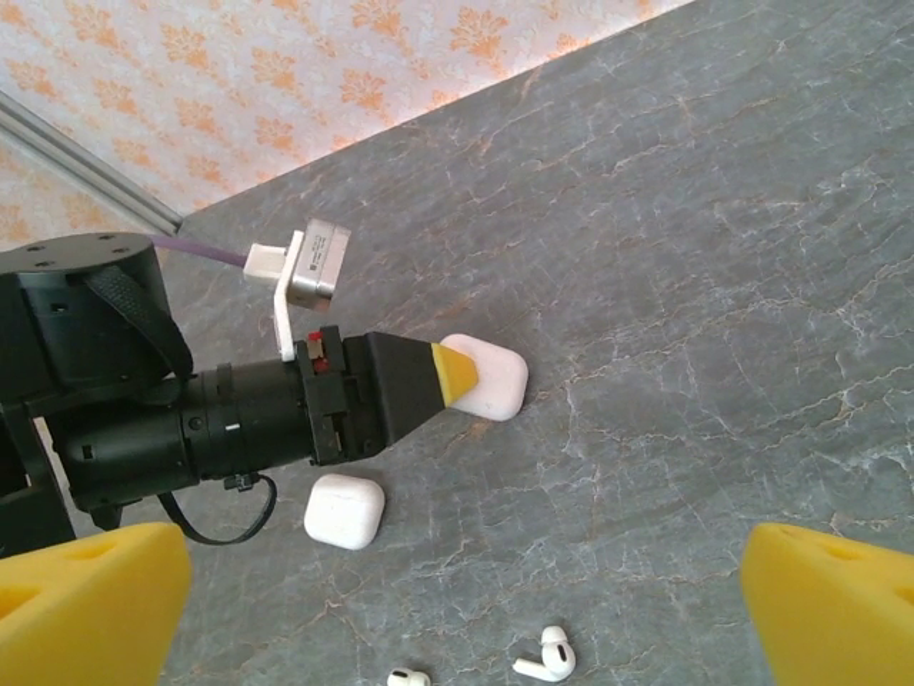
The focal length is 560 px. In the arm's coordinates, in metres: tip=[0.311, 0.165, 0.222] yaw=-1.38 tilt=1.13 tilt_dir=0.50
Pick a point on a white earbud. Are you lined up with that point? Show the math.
White earbud: at (560, 663)
Going straight down, the gripper lands at: (722, 644)
Offset right in the picture ≈ -0.071 m
Offset up in the picture ≈ -0.006 m
Picture right, in the arm's axes = (cos(yaw), sin(yaw)) = (cos(-1.38), sin(-1.38)) = (0.190, -0.982)
Picture up, in the arm's axes = (-sin(yaw), cos(yaw)) = (0.982, 0.190)
Move = offset right × picture right + offset up × picture up = -0.071 × (0.190, -0.982) + (-0.006) × (0.982, 0.190) = (-0.019, 0.069) m
New position = tip + move = (0.311, 0.165) + (-0.019, 0.069) = (0.292, 0.234) m
Distance to move = √((-0.019)² + 0.069²) = 0.072 m
Lined up (within 0.02 m)? 0.072 ≥ 0.02, so no
